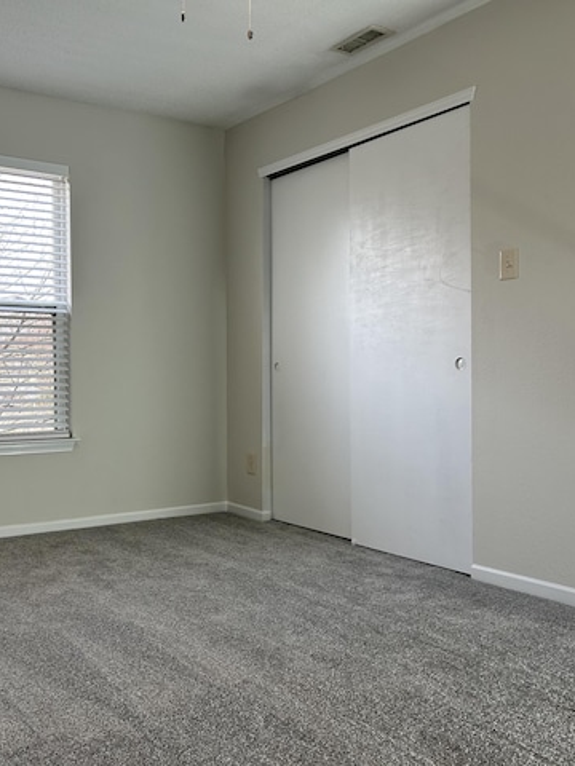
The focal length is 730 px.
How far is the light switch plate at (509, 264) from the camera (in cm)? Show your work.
Edges: (508, 248), (508, 280)
True size ≈ 12.7 cm
Size in pixels = 280 - 248 = 32 px
Distance = focal length * true size / size in pixels = 730 * 12.7 / 32 = 289.7 cm
